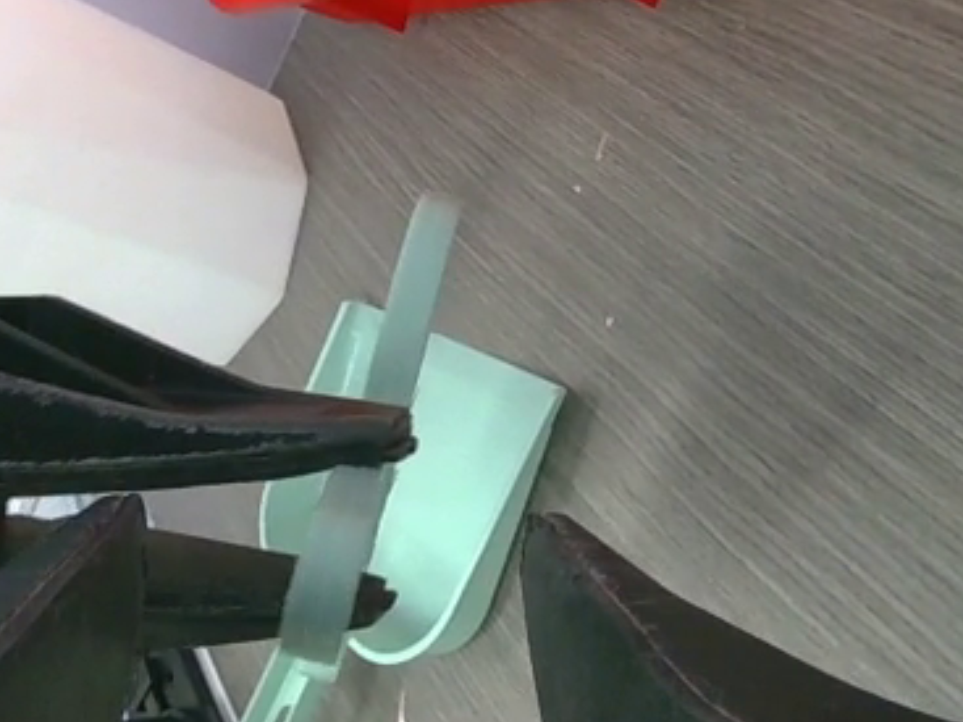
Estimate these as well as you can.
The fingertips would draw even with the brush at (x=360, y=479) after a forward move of 14 mm.
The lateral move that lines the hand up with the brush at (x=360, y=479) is 4 mm right.
